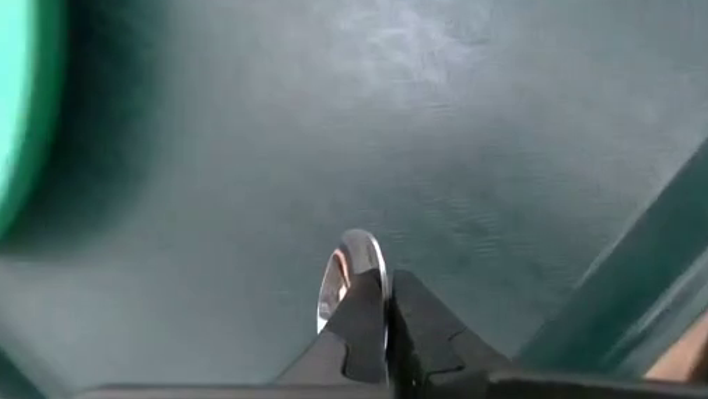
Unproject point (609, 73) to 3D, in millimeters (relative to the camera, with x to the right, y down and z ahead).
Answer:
(76, -37, 140)

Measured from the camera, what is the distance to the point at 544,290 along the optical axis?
147 mm

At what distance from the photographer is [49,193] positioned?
7.81 inches

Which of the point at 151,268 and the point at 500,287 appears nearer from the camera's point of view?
the point at 500,287

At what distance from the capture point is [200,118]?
176 millimetres

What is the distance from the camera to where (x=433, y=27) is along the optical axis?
0.152m

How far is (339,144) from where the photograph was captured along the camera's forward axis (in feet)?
0.533

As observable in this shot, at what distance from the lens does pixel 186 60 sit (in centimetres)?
17.6

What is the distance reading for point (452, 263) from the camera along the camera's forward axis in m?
0.154

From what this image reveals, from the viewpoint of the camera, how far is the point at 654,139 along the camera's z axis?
0.453ft

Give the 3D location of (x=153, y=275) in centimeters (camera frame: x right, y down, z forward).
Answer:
(-8.6, 3.2, 18.6)

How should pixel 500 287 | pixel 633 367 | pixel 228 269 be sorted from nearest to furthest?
pixel 633 367 → pixel 500 287 → pixel 228 269

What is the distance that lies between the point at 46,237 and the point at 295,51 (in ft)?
0.479

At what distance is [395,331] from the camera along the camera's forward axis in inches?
3.29

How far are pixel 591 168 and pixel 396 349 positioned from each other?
0.096 meters

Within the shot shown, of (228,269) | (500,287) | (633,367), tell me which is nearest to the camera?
(633,367)

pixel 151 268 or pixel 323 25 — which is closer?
pixel 323 25

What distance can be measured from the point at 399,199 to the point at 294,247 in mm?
43

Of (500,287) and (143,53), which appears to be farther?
(143,53)

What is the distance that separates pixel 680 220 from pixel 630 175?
0.059 feet

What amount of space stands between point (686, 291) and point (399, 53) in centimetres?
11.0

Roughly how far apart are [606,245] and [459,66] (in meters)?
0.072

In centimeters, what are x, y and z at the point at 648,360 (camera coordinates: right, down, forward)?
(8.1, 4.5, 12.8)
